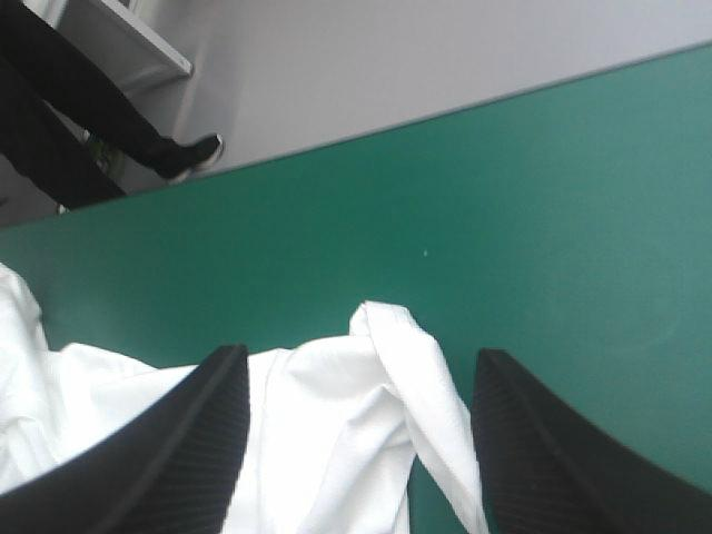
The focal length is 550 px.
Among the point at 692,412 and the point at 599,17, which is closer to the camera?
the point at 692,412

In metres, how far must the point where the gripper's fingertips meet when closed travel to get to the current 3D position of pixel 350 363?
0.19

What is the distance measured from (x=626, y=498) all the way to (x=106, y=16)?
96.50 inches

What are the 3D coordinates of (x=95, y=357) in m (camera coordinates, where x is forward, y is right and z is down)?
(0.473, -0.222, 0.100)

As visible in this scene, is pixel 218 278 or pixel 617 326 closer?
pixel 617 326

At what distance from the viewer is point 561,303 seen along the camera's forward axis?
28.1 cm

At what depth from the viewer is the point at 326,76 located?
176.9cm

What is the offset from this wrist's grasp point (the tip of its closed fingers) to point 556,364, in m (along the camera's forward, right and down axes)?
(0.148, 0.097, 0.028)

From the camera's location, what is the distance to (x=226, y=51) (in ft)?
7.17

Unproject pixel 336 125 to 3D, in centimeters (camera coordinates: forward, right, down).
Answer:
(164.2, -5.5, -34.7)

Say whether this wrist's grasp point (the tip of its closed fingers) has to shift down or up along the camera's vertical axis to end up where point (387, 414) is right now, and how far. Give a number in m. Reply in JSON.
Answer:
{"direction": "down", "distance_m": 0.060}

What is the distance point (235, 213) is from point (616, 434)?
0.32m

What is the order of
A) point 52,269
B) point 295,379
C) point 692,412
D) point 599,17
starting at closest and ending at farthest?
point 692,412 → point 295,379 → point 52,269 → point 599,17

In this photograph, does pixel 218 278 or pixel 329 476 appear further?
pixel 218 278

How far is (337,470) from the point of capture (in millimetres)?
282

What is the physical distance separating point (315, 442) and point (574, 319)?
15.6 cm

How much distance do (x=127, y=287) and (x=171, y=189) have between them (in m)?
0.10

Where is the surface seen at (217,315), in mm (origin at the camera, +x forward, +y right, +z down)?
(419, -105, 57)

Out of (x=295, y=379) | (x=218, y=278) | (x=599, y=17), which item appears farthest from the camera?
(x=599, y=17)

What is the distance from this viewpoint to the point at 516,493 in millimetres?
94

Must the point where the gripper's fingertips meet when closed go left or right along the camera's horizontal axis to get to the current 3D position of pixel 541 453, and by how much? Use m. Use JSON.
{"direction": "right", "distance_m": 0.027}

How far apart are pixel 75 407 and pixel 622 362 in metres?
0.41

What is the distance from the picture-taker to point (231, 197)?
18.51 inches

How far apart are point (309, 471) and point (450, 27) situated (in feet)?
4.80

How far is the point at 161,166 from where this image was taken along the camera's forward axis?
1.86 metres

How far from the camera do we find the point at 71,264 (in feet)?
1.87

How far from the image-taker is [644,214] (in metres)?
0.28
